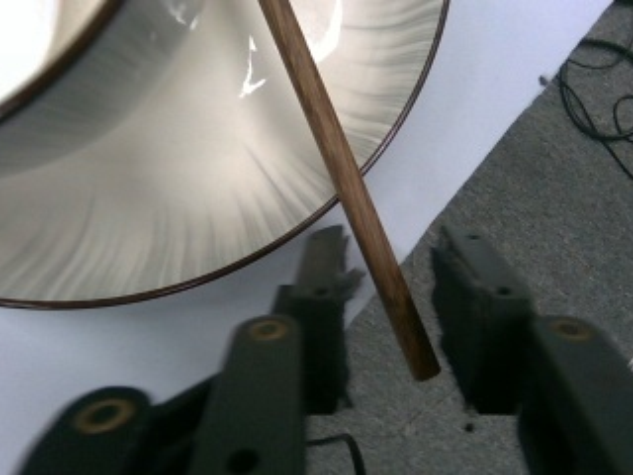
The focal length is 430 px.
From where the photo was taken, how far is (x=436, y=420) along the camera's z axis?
2.781ft

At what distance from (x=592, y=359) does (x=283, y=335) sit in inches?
1.85

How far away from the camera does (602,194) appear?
836mm

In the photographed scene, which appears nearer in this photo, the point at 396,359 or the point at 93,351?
the point at 93,351

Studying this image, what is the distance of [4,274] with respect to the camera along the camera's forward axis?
11.5 centimetres

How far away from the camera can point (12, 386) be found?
14.0cm

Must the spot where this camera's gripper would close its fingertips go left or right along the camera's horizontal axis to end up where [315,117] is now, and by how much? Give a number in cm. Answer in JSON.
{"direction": "left", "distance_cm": 1.9}

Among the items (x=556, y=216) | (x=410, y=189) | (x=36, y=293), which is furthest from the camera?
(x=556, y=216)

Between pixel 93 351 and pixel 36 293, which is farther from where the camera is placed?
pixel 93 351

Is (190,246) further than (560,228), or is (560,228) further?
(560,228)

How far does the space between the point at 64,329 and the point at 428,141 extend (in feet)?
0.42

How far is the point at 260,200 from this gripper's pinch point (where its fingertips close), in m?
0.04

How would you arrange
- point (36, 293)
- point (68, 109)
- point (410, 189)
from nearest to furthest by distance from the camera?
point (68, 109) < point (36, 293) < point (410, 189)

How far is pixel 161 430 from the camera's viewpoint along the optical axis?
6.3 centimetres

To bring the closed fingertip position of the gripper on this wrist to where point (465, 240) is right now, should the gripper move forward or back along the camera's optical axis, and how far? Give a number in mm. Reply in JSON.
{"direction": "back", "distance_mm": 18}

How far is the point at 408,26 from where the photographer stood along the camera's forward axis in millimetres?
116

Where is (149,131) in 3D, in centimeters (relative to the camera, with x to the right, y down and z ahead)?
(-4.8, -3.1, 13.0)

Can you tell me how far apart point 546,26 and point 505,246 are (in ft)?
2.51

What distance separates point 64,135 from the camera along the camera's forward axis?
8.3 centimetres

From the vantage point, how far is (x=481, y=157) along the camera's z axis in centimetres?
14.0

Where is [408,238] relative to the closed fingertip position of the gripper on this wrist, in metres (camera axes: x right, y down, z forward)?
(0.012, -0.006, 0.030)

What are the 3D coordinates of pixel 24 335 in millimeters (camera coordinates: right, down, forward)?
(-89, 30, 139)

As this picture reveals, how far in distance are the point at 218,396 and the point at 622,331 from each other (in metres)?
1.05

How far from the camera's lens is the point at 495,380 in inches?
2.95

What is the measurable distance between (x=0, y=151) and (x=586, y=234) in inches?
38.55

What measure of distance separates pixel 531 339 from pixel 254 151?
0.09 meters

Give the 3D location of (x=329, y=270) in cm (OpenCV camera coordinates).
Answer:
(0.3, 0.6, 8.5)
